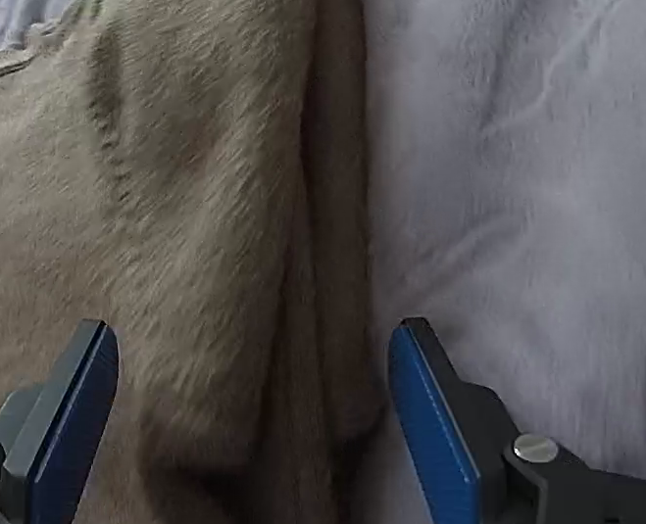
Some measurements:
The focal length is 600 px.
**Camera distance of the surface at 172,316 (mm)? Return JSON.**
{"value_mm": 134}

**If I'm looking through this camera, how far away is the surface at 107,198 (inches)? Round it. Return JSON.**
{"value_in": 7}

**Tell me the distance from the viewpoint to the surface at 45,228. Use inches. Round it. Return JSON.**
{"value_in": 8}

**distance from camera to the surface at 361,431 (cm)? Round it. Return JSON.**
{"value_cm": 14}

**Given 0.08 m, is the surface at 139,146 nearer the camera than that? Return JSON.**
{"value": false}

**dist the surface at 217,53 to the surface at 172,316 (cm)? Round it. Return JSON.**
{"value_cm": 7}

